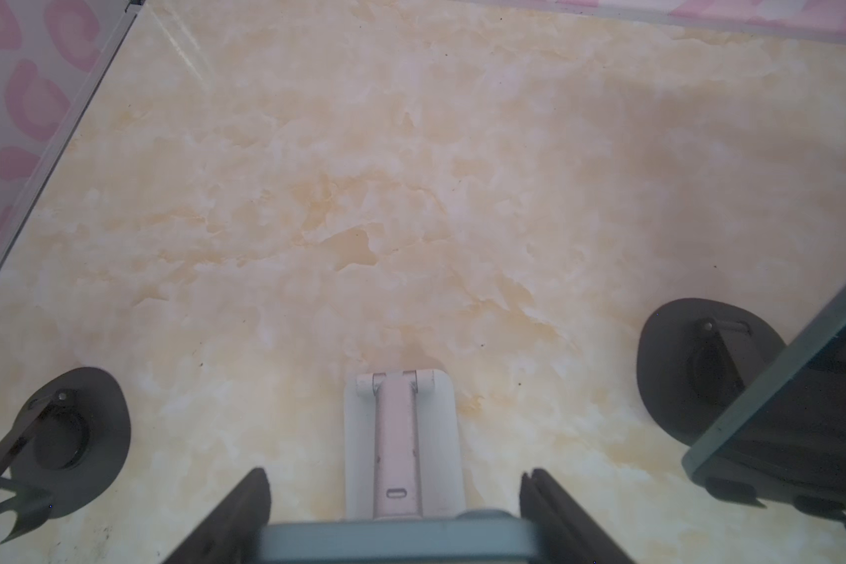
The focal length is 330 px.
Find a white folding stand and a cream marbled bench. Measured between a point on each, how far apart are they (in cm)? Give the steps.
White folding stand: pixel (396, 439), depth ~ 16.1 cm
Cream marbled bench: pixel (395, 207), depth ~ 23.8 cm
Offset in the image plane ~ 12.4 cm
Depth offset = 23.8 - 16.1 = 7.7 cm
Total distance = sqrt(offset in the image plane**2 + depth offset**2) = sqrt(12.4**2 + 7.7**2) = 14.6 cm
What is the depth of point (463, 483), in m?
0.191
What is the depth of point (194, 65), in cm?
29.0
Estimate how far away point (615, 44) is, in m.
0.254
